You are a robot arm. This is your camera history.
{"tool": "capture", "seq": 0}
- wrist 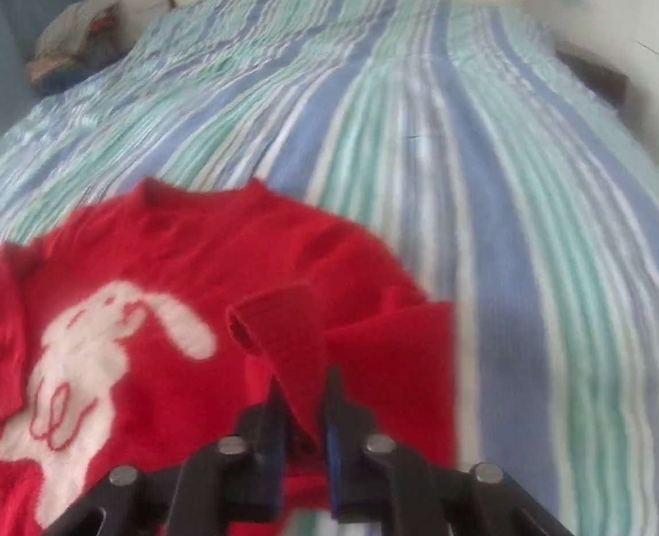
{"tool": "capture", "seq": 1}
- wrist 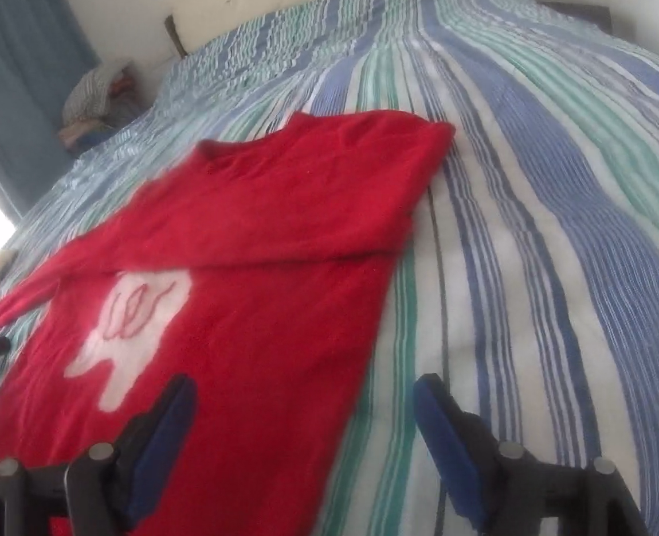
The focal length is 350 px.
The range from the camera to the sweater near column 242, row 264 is 21.8 cm.
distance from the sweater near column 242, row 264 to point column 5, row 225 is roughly 210.2 cm
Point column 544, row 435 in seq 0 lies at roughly 16.5 cm from the camera.
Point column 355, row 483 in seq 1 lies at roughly 10.7 cm from the camera.
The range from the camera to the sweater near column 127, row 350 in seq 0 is 21.8 cm.
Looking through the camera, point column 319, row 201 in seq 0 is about 30.9 cm away.
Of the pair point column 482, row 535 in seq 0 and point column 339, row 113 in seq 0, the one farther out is point column 339, row 113 in seq 0.
